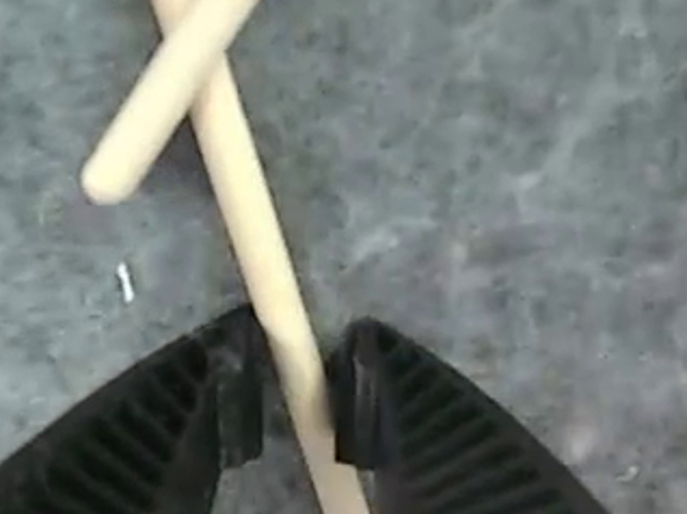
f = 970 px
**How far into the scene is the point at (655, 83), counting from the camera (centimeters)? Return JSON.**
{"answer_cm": 10.9}

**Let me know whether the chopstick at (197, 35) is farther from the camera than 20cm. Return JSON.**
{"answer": false}

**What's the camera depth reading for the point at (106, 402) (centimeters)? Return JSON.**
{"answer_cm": 10.4}

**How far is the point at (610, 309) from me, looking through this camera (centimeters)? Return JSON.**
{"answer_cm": 12.0}

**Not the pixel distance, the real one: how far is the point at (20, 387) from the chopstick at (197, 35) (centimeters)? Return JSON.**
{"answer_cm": 5.0}

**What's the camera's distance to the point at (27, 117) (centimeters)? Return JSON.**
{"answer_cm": 10.5}

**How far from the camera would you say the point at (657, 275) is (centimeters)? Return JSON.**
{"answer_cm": 11.9}

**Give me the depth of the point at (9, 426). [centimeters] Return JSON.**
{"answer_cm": 12.1}

